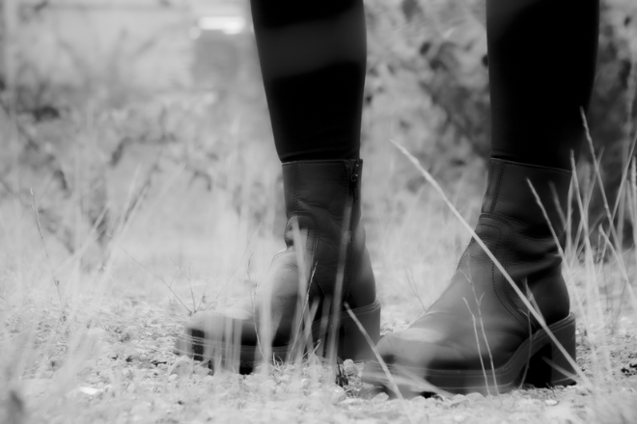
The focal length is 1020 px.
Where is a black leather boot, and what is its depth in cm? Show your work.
Pixel: (490, 304)
Edges: (448, 390), (562, 171)
Apparent size = sqrt((562 - 448)^2 + (390 - 171)^2) = 247 px
True size: about 29.5 cm
Depth = focal length * true size / apparent size = 1020 * 29.5 / 247 = 121.8 cm
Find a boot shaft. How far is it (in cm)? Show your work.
Pixel: (523, 198)
Edges: (488, 178), (564, 211)
Apparent size = sqrt((564 - 488)^2 + (211 - 178)^2) = 83 px
True size: about 9.9 cm
Depth = focal length * true size / apparent size = 1020 * 9.9 / 83 = 121.7 cm
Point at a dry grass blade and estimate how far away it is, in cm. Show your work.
Pixel: (494, 260)
Edges: (392, 141), (591, 387)
Apparent size = sqrt((591 - 392)^2 + (387 - 141)^2) = 316 px
True size: about 34.2 cm
Depth = focal length * true size / apparent size = 1020 * 34.2 / 316 = 110.4 cm
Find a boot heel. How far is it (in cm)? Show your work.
Pixel: (554, 358)
Edges: (540, 386), (574, 317)
Apparent size = sqrt((574 - 540)^2 + (386 - 317)^2) = 77 px
True size: about 9.3 cm
Depth = focal length * true size / apparent size = 1020 * 9.3 / 77 = 123.2 cm
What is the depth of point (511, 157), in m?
1.221
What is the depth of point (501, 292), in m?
1.215
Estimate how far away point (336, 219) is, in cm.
133.2
